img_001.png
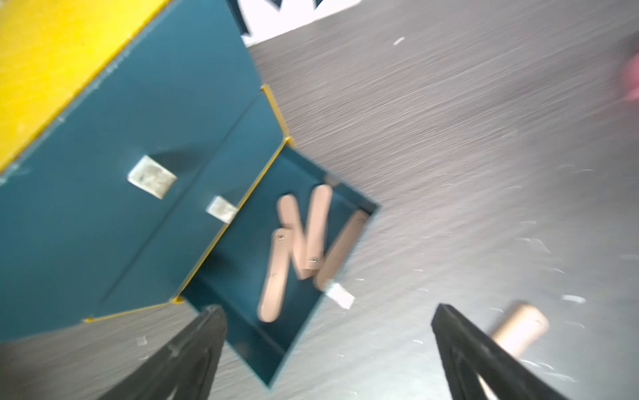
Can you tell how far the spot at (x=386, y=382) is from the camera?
0.24 meters
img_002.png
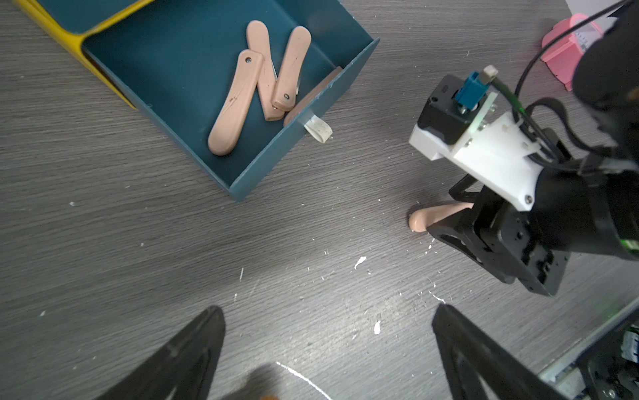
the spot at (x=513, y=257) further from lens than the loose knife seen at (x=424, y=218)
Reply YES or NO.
NO
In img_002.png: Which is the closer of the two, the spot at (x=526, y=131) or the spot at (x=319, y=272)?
the spot at (x=526, y=131)
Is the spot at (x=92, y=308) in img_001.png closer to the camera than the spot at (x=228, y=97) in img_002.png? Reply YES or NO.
YES
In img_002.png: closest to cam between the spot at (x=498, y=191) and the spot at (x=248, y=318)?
the spot at (x=498, y=191)
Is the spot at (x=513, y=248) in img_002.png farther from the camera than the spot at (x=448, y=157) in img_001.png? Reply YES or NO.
NO
